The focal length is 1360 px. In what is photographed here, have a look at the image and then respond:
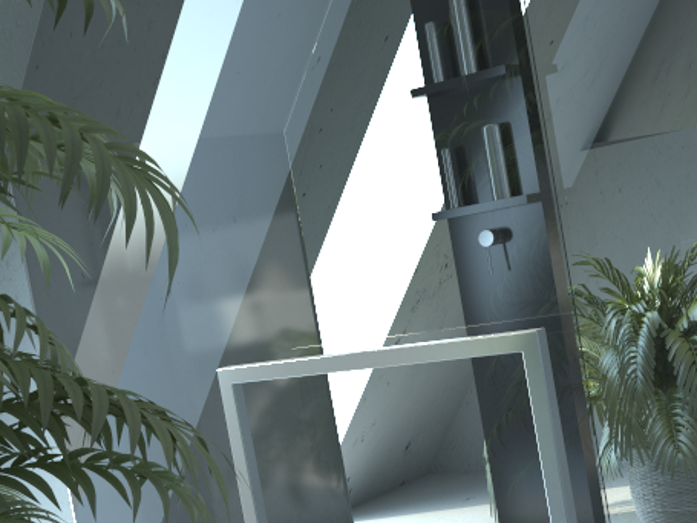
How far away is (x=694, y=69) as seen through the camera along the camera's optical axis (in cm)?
306

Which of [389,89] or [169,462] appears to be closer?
[169,462]

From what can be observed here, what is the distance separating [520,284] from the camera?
2.22 meters

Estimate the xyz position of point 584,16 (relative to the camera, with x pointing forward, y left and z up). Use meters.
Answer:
(3.18, -0.52, 0.55)

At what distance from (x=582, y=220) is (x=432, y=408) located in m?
1.05

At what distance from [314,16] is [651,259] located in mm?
1152

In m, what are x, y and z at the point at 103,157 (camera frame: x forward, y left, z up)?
(1.23, 0.22, 0.10)

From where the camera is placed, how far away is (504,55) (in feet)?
7.18

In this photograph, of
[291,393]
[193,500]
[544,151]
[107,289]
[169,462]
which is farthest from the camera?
[107,289]

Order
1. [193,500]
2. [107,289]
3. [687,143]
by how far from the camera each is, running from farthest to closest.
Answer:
1. [687,143]
2. [107,289]
3. [193,500]

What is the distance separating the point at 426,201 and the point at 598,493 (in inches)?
21.5

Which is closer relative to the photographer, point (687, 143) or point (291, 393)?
point (291, 393)

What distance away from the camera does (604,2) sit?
3156mm

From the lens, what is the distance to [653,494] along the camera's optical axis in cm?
321

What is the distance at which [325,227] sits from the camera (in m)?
2.41

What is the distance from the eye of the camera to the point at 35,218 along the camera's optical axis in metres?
2.82

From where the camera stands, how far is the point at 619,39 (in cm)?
315

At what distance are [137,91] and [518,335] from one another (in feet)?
3.15

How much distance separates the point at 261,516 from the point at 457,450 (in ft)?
1.25

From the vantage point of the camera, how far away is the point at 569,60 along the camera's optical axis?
10.6 feet

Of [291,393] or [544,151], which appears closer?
[544,151]

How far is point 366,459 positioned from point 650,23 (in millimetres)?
1265

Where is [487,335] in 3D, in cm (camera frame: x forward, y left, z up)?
(213, -21, -11)
